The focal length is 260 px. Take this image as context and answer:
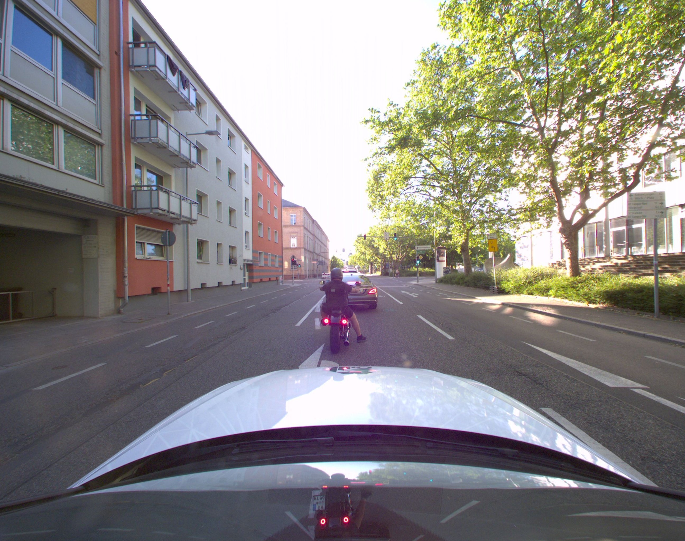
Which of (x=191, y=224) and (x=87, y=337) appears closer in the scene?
(x=87, y=337)

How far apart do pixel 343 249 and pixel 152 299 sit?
41985 mm

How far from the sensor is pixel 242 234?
792 inches

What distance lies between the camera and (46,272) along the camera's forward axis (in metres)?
9.09

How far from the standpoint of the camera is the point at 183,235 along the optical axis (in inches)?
516

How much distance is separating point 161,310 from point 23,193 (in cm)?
556

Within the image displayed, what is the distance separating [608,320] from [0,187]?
626 inches

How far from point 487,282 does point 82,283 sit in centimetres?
1980

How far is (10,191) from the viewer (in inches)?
245

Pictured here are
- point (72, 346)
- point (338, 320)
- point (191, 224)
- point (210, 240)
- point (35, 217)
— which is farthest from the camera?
point (210, 240)

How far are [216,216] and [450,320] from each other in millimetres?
15781

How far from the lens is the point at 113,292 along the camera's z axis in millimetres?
9363

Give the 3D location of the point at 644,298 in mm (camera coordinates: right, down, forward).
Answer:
(8998, 894, 7762)

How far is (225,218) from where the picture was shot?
57.6 ft

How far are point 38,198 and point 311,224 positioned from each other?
52340mm

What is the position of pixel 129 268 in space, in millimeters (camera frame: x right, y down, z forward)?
(-8382, -20, 9848)

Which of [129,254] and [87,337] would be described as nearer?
[87,337]

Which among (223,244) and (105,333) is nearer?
(105,333)

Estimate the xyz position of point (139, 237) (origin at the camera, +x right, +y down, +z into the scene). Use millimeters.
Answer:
(-8743, -1313, 10761)

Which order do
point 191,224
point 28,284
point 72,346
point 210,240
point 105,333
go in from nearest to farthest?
1. point 72,346
2. point 105,333
3. point 28,284
4. point 191,224
5. point 210,240

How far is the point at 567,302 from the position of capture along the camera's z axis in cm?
1032

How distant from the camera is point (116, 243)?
9510 millimetres

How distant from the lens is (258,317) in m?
9.11
